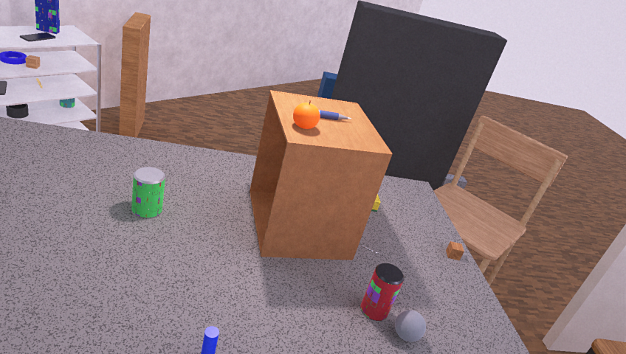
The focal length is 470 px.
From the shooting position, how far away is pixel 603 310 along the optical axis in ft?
6.916

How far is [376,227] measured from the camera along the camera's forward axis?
54.54 inches

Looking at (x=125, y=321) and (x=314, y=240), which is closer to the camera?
(x=125, y=321)

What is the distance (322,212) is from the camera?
1.119 metres

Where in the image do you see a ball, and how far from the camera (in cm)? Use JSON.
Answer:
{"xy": [410, 325], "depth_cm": 100.0}

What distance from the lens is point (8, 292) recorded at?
89.9cm

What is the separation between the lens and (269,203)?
53.08 inches

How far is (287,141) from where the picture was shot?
1.000 metres

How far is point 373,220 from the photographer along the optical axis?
1.414 m

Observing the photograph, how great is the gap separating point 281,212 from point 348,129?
25.7 centimetres

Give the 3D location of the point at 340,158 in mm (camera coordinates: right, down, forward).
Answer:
(62, -40, 1047)

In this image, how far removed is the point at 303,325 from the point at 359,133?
45.7 centimetres

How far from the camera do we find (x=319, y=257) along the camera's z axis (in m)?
1.199

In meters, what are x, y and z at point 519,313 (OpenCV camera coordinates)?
(1.054, 0.700, 2.402)

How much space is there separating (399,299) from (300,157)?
0.432 m

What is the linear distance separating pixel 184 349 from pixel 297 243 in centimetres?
37.6

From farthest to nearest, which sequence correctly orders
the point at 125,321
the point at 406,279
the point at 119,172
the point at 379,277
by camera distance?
the point at 119,172
the point at 406,279
the point at 379,277
the point at 125,321

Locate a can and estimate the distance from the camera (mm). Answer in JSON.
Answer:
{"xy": [382, 291], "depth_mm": 1018}

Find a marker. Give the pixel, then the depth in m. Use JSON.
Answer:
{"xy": [332, 115], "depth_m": 1.145}

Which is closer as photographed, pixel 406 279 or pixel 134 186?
pixel 134 186
